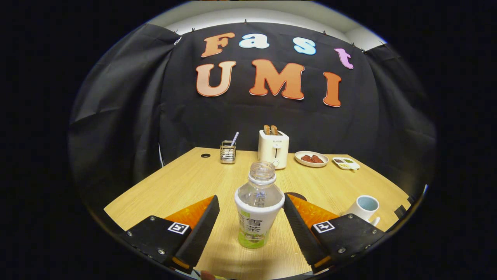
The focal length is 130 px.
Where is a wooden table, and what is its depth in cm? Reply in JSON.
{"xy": [186, 182], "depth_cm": 40.4}
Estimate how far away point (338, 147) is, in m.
0.831
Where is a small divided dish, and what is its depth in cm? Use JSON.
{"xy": [346, 163], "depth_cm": 58.1}
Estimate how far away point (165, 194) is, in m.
0.315
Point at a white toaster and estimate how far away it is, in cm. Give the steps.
Location: (274, 149)
Edge pixels: (258, 145), (288, 149)
Size in the image = √((288 − 258)² + (149 − 145)²) = 30 px
Physical size ≈ 12.9 cm
Distance from the camera = focal length × physical size ÷ size in the image = 130 × 12.9 ÷ 30 = 55.9 cm
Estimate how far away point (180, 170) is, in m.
0.480
